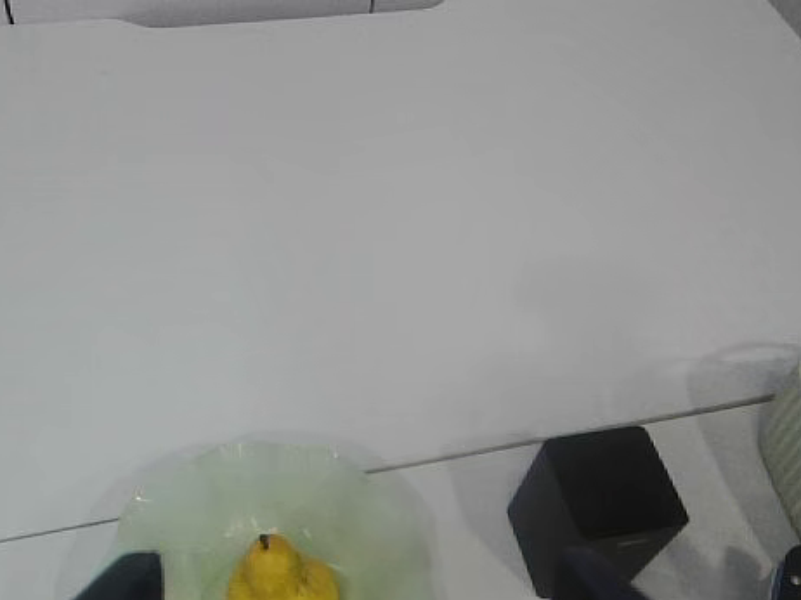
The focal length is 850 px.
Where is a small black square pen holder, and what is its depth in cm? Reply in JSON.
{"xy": [595, 489], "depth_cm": 54.7}
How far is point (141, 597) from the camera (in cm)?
10.5
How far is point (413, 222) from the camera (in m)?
0.810
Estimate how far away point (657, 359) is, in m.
0.740
